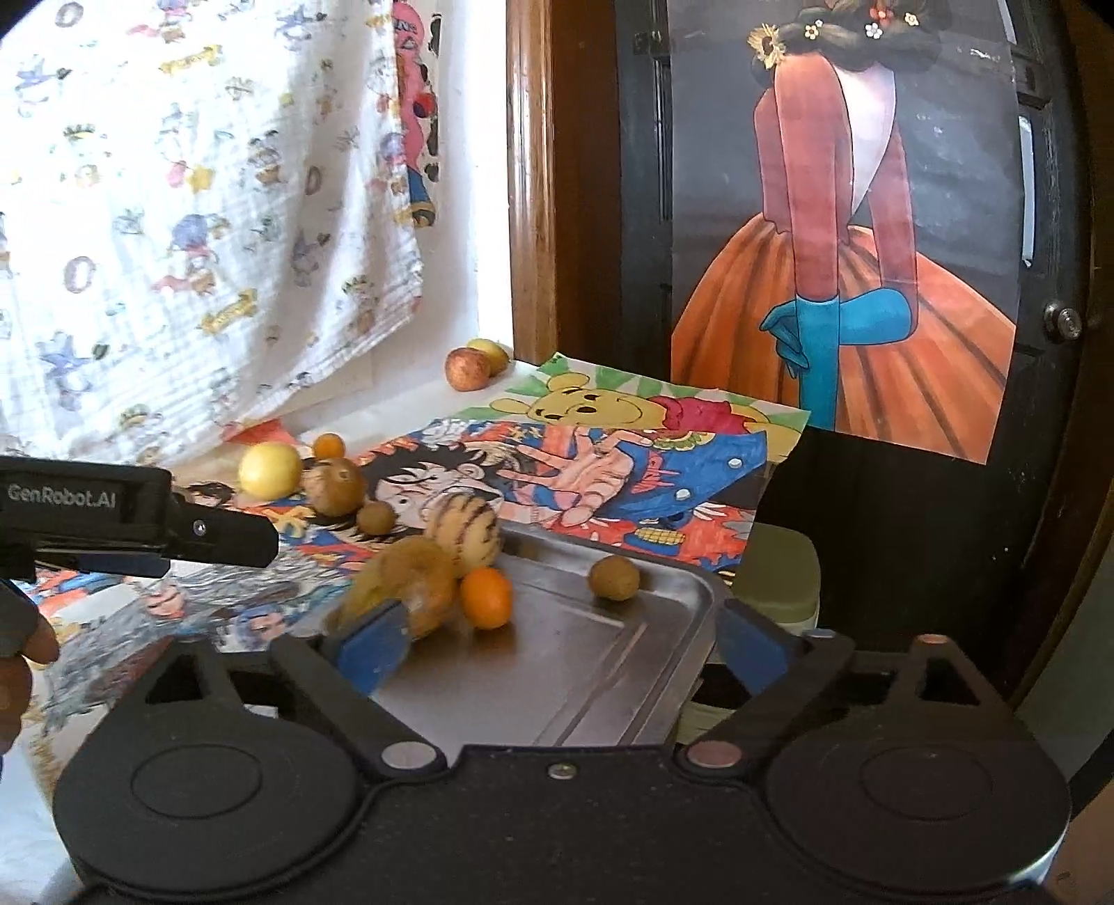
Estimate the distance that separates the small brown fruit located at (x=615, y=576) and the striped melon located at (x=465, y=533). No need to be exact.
0.09m.
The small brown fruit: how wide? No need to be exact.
0.03m.
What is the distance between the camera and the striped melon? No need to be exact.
0.30m.
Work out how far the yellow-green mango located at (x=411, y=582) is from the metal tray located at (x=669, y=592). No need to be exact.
0.14m.
